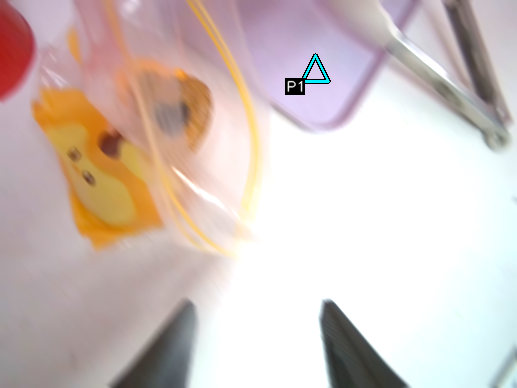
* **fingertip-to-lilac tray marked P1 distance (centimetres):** 22.0
